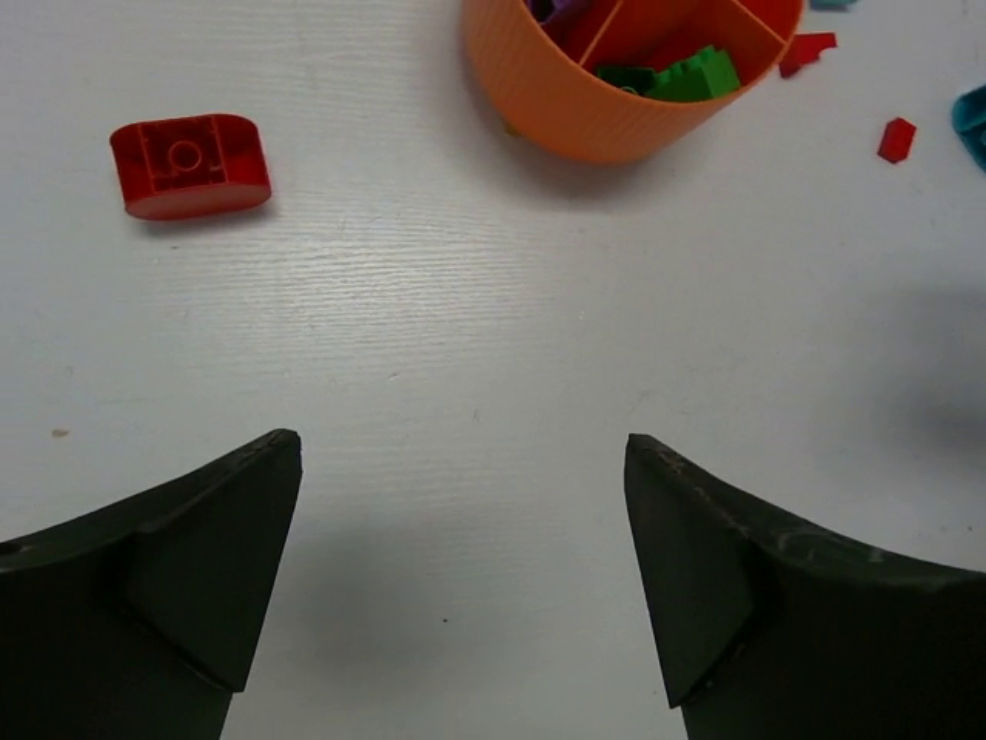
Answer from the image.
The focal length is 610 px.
Input: When listing objects in order starting from the image's right edge, does the glossy red plastic lego brick at (182, 168) come after or before the gripper?
Output: after
Input: Suppose the robot wants the glossy red plastic lego brick at (182, 168) to leave its view as fast as possible. Should it rotate the camera left or right?
Output: right
